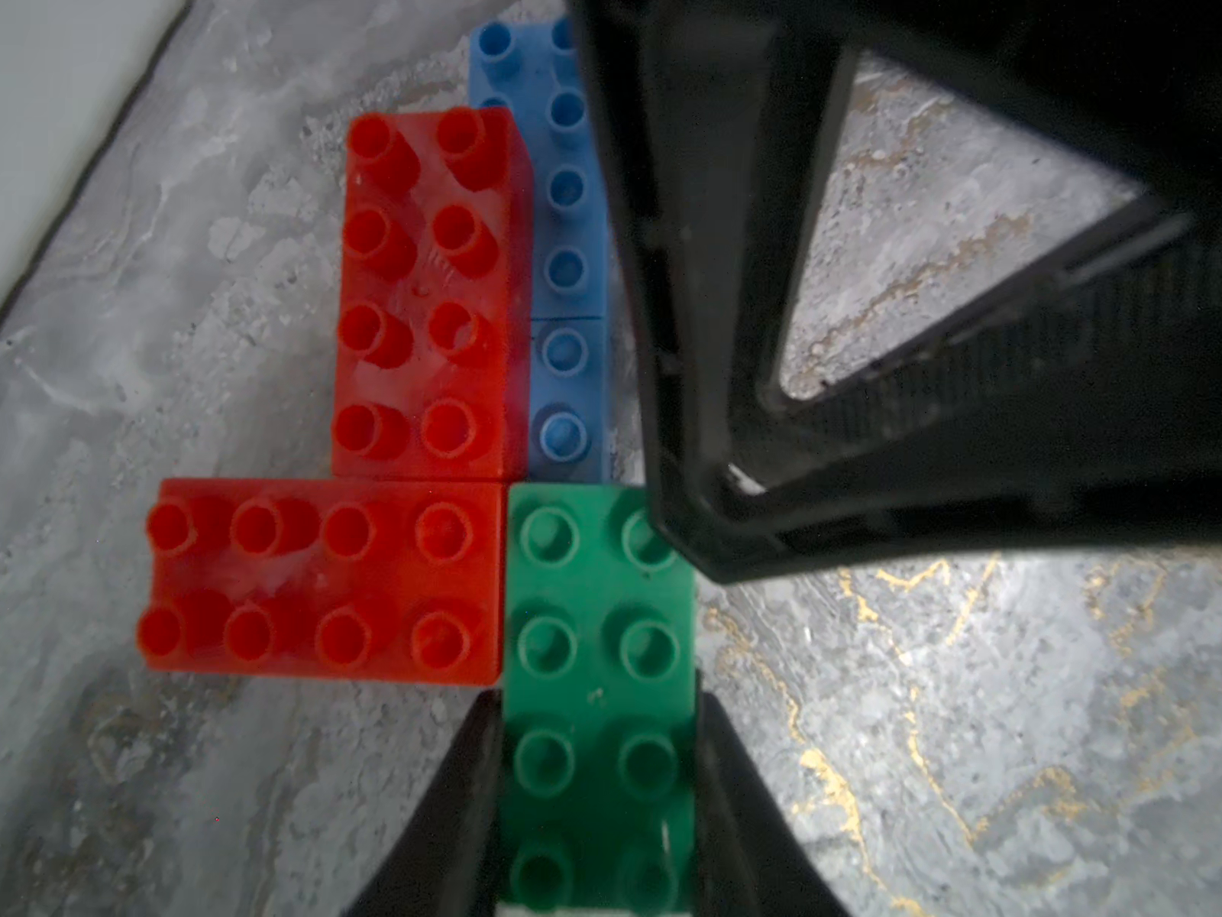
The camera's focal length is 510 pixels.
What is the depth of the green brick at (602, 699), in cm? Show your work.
Real size ≈ 3.2 cm
Opposite edges: (502, 699), (695, 700)
Size in the image = √((695 − 502)² + (700 − 699)²) = 193 px
Distance = focal length × real size ÷ size in the image = 510 × 3.2 ÷ 193 = 8.5 cm
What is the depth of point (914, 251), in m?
0.118
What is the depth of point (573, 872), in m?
0.080
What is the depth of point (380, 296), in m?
0.097
